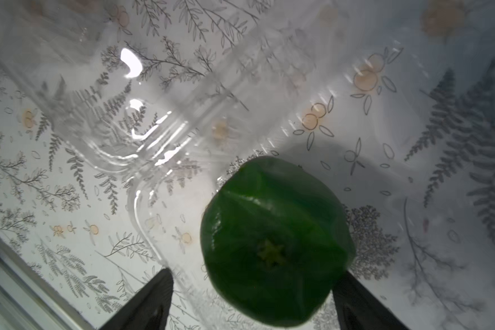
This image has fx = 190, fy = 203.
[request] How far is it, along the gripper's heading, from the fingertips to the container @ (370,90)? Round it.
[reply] 0.06 m along the approach axis.
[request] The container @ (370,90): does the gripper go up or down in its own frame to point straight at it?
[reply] It's up in the gripper's frame.
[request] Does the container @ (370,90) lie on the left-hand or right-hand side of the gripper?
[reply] Pretty sure it's right.
